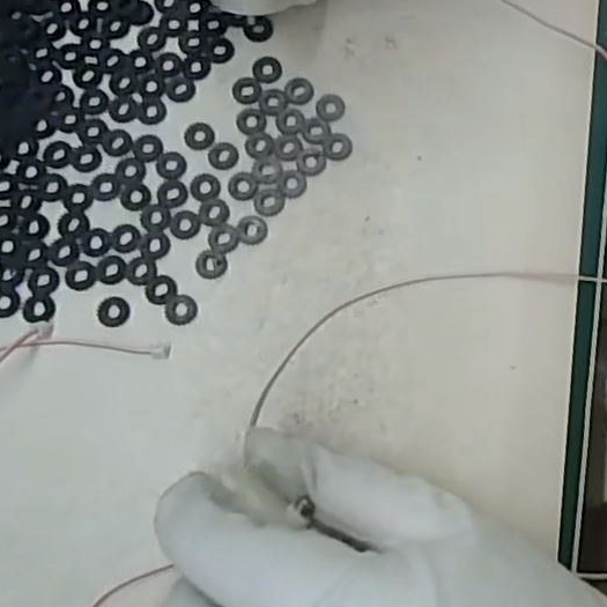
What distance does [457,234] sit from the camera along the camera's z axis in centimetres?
25.6

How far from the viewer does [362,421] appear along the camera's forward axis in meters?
0.24

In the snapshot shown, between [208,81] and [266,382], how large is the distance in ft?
0.38

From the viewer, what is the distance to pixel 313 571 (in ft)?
0.61

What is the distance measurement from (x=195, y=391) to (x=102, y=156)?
9.3 cm

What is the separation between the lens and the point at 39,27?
29.4cm

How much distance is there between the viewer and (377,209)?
0.858ft

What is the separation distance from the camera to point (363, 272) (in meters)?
0.26

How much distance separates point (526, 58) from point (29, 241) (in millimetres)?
190

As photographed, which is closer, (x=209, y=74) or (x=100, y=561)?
(x=100, y=561)

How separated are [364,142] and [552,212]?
0.238ft

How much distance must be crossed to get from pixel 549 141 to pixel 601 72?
0.113 feet

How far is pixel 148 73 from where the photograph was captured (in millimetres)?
285

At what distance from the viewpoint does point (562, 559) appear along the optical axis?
21.7 centimetres

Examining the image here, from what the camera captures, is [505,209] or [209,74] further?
[209,74]

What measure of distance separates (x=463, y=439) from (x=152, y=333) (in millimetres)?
111

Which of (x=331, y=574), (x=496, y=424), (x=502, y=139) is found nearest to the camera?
(x=331, y=574)

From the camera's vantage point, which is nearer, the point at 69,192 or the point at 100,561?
the point at 100,561

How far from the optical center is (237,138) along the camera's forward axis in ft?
0.90

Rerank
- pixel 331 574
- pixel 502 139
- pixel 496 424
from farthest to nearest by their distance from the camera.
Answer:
pixel 502 139 > pixel 496 424 > pixel 331 574

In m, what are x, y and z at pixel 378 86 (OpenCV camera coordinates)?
(0.029, -0.081, 0.273)

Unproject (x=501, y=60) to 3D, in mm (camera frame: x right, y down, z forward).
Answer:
(74, -91, 264)

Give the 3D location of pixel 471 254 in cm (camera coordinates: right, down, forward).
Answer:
(6.0, -1.7, 25.3)
